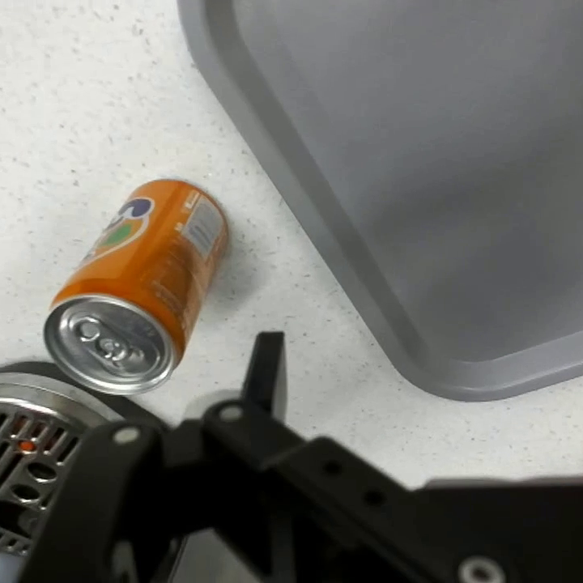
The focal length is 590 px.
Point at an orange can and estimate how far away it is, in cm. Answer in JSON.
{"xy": [129, 300], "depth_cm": 22.9}
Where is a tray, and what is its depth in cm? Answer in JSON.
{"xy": [553, 163], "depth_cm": 29.0}
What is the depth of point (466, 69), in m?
0.266
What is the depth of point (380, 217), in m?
0.313
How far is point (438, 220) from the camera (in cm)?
31.3
